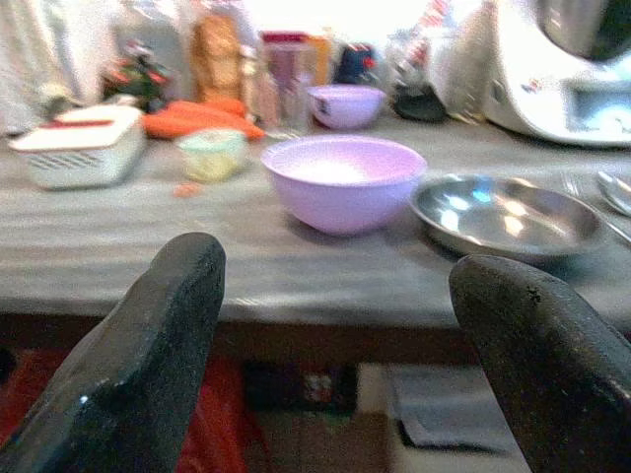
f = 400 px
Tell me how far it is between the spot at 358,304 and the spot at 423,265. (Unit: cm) 7.2
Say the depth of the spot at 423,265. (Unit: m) 0.323
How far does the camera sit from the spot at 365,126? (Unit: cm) 75.5
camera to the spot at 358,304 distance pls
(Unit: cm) 28.5
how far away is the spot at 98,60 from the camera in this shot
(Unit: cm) 88.8
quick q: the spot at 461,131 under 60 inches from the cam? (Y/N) Y.
